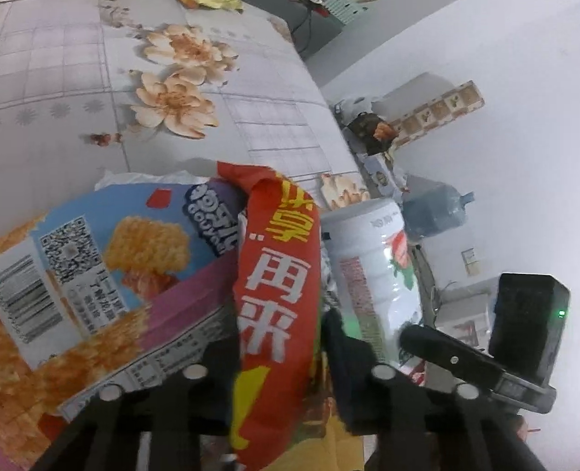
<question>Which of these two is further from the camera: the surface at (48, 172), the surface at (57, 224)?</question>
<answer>the surface at (48, 172)</answer>
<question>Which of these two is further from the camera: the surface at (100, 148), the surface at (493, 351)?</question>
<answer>the surface at (493, 351)</answer>
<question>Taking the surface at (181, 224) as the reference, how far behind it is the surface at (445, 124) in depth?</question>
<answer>123.0cm</answer>
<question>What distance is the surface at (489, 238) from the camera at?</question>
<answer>146.6cm</answer>
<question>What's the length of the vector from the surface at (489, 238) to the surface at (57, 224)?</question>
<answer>193.1cm</answer>
